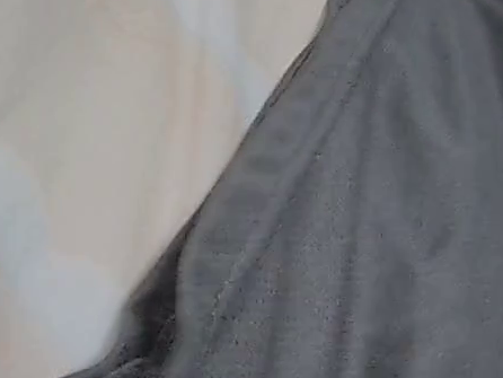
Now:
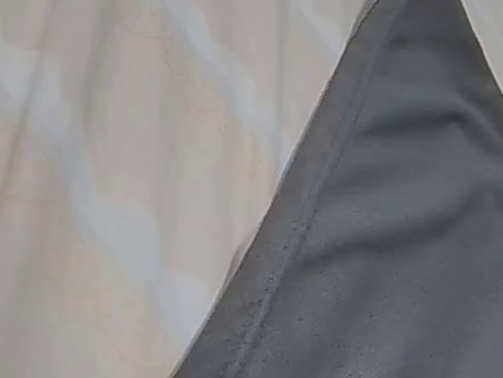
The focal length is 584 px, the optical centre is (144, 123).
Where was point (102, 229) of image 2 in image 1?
out of view
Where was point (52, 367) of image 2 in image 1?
out of view
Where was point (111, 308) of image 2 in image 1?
out of view
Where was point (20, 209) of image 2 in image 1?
out of view
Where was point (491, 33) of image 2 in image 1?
out of view
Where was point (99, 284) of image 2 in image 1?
out of view
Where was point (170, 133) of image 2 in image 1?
out of view
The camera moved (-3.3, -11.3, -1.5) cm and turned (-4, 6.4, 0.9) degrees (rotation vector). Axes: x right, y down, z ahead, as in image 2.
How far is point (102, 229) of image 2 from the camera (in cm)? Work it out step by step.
Same point in image 1: out of view, so can't triangulate
Depth ≈ 15.0 cm
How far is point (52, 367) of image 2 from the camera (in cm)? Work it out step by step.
Same point in image 1: out of view, so can't triangulate
Depth ≈ 12.9 cm
